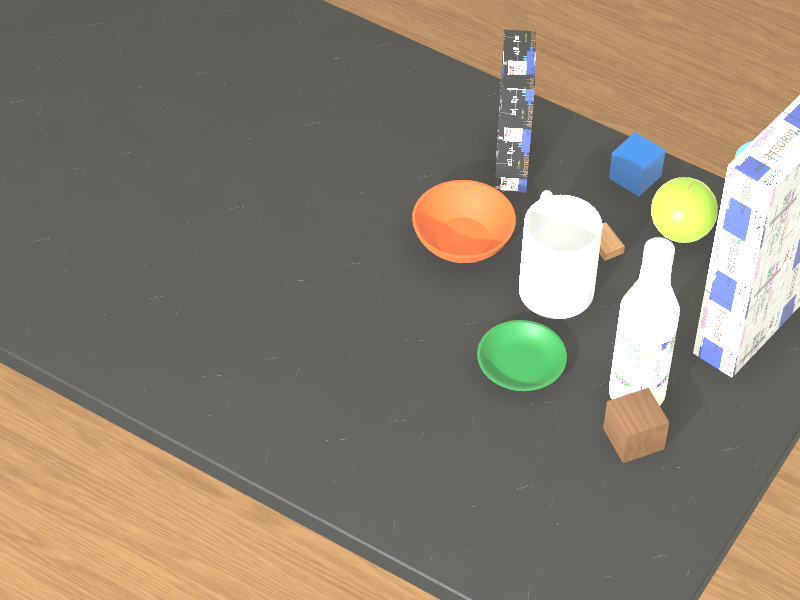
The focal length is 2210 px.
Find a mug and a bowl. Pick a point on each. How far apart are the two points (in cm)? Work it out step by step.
Mug: pixel (554, 271), depth ~ 233.5 cm
Bowl: pixel (463, 220), depth ~ 247.8 cm
Offset across the image ~ 10.9 cm
Depth offset = 247.8 - 233.5 = 14.3 cm
Distance = sqrt(offset across the image**2 + depth offset**2) = sqrt(10.9**2 + 14.3**2) = 18.0 cm
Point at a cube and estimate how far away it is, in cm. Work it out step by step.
Position in the image: (635, 425)
Edge pixels: (625, 395), (645, 454)
Apparent size = sqrt((645 - 625)**2 + (454 - 395)**2) = 62 px
Actual size ~ 6.5 cm
Distance from the camera = focal length * actual size / apparent size = 2210 * 6.5 / 62 = 231.7 cm
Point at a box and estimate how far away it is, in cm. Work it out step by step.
Position in the image: (515, 110)
Edge pixels: (510, 191), (521, 30)
Apparent size = sqrt((521 - 510)**2 + (191 - 30)**2) = 161 px
Actual size ~ 18.8 cm
Distance from the camera = focal length * actual size / apparent size = 2210 * 18.8 / 161 = 258.1 cm
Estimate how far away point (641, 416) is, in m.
2.255
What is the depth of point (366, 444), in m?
2.287
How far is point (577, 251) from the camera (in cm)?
231.2
